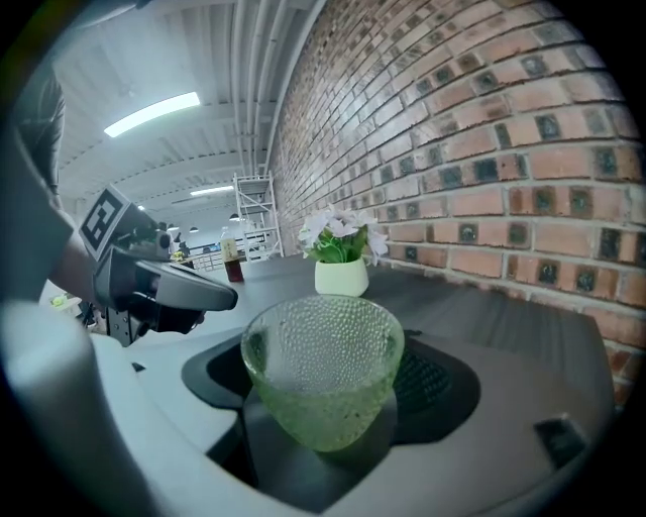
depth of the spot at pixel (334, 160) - 0.6 m
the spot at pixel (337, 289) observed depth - 0.3 m
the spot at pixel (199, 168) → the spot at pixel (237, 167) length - 0.9 m
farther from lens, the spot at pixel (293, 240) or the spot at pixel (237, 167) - The spot at pixel (237, 167)
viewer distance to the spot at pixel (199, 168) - 2.6 m
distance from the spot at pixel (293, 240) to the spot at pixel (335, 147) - 1.2 m
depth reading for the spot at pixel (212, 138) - 2.1 m
